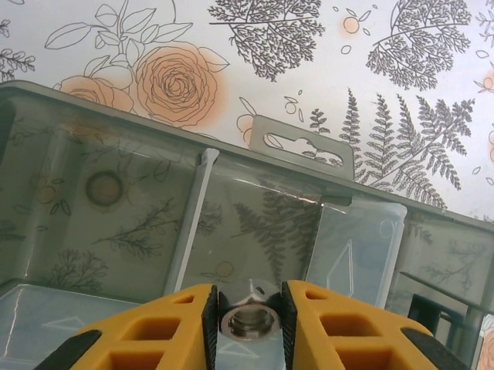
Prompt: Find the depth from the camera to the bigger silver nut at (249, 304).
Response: It's about 3.4 inches away.

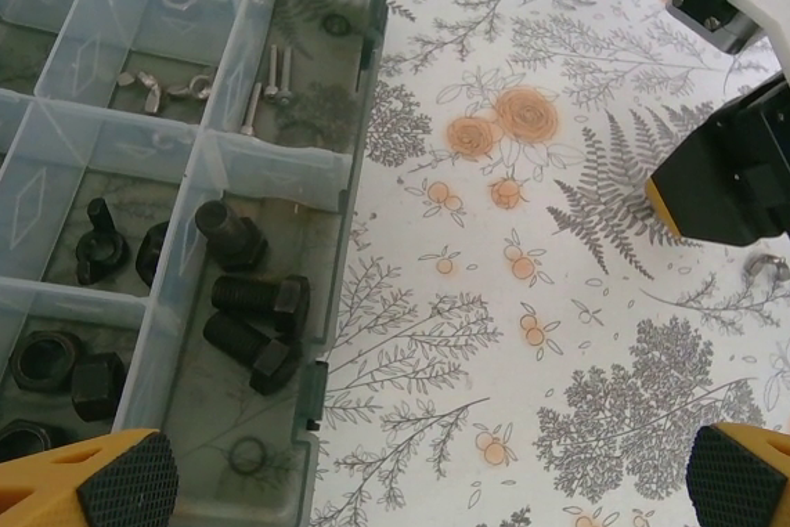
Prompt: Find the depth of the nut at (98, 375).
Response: It's about 8.2 inches away.

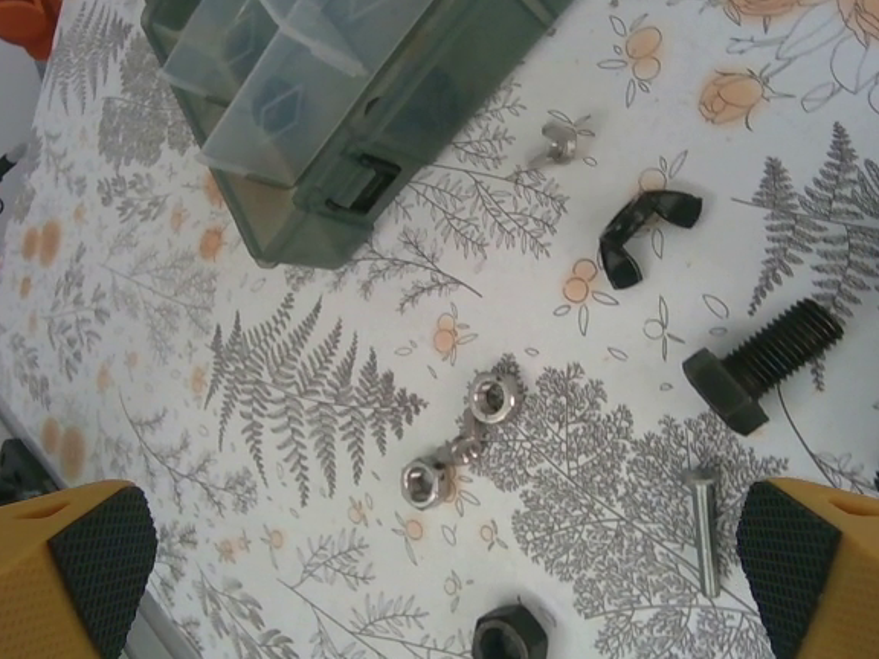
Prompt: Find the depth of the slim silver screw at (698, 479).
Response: It's about 7.1 inches away.

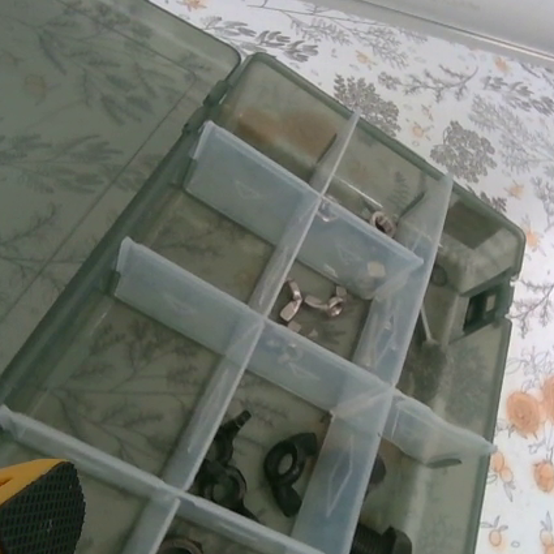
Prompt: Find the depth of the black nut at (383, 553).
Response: It's about 9.1 inches away.

